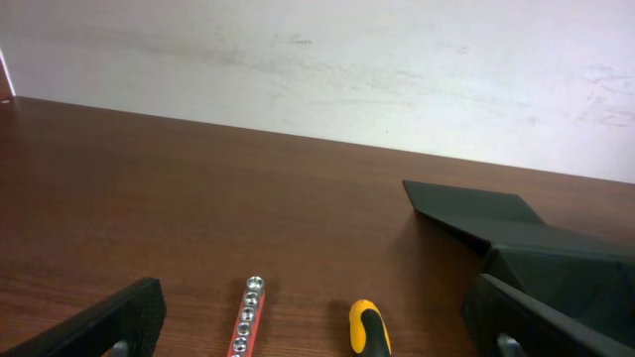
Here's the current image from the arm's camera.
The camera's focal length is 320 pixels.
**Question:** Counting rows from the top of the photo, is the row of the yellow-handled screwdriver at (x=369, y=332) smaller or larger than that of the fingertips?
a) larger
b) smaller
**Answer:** a)

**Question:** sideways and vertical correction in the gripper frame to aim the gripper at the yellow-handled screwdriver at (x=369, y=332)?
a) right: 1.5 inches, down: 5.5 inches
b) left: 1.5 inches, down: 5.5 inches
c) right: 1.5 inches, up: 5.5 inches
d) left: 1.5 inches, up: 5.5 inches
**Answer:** a)

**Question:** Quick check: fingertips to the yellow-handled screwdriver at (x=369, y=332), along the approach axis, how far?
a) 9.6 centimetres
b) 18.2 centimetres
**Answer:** a)

